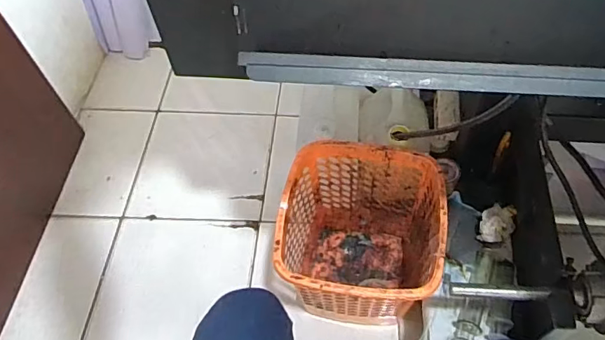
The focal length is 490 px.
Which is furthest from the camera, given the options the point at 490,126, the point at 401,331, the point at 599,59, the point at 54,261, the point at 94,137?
the point at 94,137

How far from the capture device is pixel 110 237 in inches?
44.78

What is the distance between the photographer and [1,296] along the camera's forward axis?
103.8 centimetres

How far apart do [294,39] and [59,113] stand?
909mm

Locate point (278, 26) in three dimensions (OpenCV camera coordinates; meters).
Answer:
(-0.022, -0.138, 0.466)

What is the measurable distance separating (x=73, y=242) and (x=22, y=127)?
26.9cm

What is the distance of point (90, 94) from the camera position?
141.1cm

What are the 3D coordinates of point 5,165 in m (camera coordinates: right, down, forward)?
(-0.564, -0.011, 1.007)

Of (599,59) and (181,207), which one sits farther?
(181,207)

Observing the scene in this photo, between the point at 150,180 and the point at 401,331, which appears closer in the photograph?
the point at 401,331

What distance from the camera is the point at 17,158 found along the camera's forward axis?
1.04 m

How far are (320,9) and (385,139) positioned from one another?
0.46 meters

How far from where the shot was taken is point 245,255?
3.572 feet

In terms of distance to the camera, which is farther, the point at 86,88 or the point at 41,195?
the point at 86,88

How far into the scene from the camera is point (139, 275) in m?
1.08

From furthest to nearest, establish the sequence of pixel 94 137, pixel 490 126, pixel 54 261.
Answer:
pixel 94 137
pixel 54 261
pixel 490 126

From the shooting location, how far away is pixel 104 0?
4.639 feet

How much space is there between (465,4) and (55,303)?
99.3cm

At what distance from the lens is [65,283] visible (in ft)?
3.56

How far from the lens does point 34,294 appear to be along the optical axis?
1.09 m

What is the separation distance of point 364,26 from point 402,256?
0.69 meters

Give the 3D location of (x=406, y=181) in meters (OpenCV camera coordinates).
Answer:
(0.200, 0.021, 0.912)

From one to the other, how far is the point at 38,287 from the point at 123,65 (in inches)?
26.64
